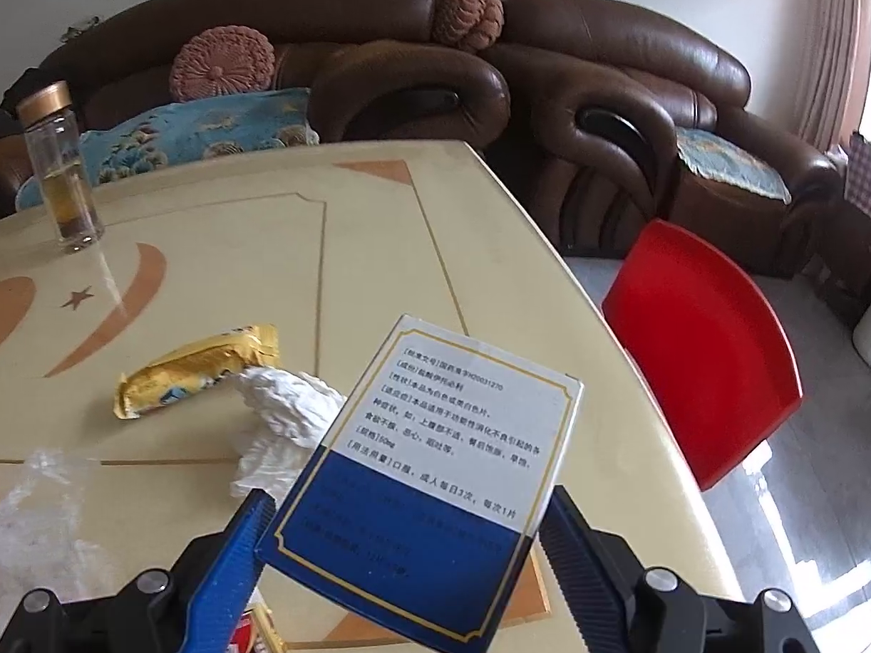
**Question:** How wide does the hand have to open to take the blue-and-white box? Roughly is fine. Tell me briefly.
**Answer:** Around 6 cm, I'd say.

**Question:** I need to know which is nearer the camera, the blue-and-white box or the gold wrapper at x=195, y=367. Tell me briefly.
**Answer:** That's the blue-and-white box.

